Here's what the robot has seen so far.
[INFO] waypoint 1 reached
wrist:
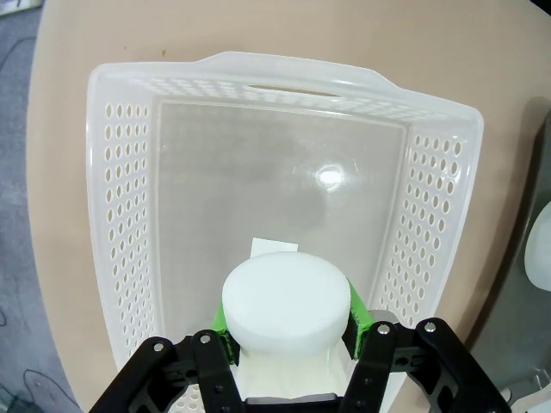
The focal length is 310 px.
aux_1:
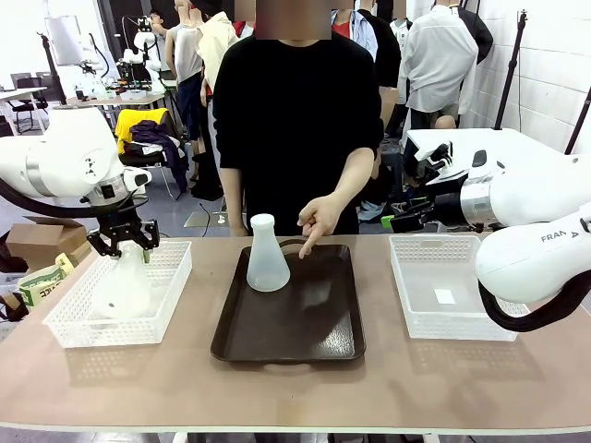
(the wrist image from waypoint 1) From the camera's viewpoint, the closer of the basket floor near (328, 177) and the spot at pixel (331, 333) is the spot at pixel (331, 333).
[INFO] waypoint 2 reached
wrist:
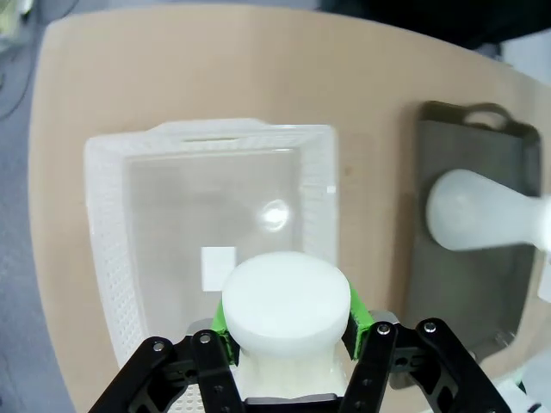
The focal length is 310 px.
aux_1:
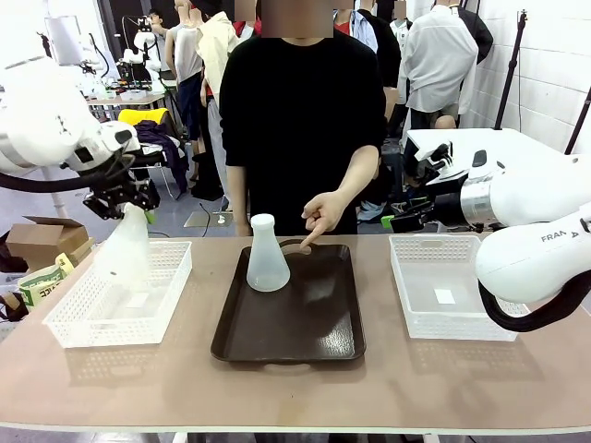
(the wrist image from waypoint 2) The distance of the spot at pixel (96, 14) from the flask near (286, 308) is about 36.9 cm.
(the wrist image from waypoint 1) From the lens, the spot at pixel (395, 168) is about 22.1 cm away.
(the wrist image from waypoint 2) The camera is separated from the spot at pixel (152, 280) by 31.4 cm.
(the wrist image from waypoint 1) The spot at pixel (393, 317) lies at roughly 11.9 cm from the camera.
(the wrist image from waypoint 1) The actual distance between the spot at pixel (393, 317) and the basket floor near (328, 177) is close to 12.3 cm.
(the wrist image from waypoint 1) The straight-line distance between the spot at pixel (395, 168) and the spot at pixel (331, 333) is 15.1 cm.
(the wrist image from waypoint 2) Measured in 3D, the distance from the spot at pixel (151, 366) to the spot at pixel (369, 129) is 32.3 cm.
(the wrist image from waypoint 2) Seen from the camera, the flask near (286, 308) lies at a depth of 11.3 cm.
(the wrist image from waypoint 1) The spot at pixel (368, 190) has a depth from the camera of 22.5 cm.
